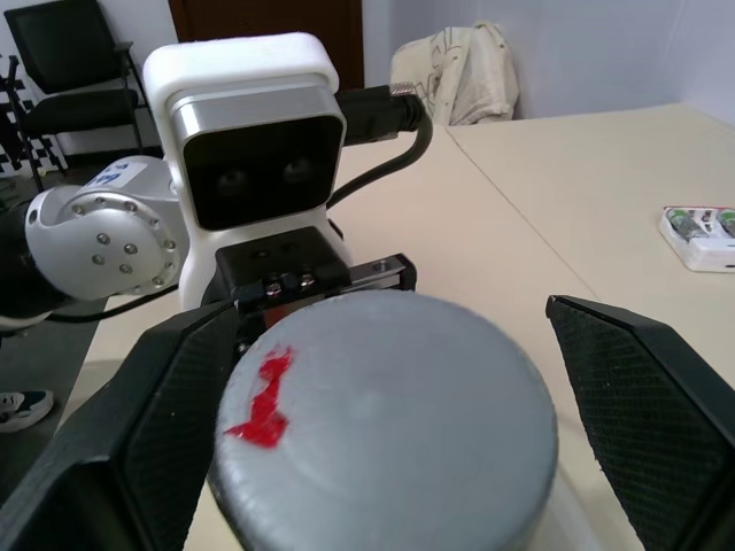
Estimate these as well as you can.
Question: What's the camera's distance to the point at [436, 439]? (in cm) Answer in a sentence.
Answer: The point at [436, 439] has a depth from the camera of 6.2 cm.

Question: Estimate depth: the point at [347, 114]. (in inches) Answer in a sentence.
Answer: The distance between the lens and the point at [347, 114] is 5.7 in.

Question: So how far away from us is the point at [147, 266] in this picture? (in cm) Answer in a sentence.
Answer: Measured from the camera, the point at [147, 266] is 21.3 cm away.

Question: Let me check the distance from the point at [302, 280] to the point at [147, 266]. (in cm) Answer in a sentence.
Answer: In the real scene, the point at [302, 280] and the point at [147, 266] are separated by 11.5 cm, point to point.

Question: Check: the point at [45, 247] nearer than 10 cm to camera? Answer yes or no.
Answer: No.

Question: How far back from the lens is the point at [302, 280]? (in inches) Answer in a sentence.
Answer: The depth of the point at [302, 280] is 5.3 in.

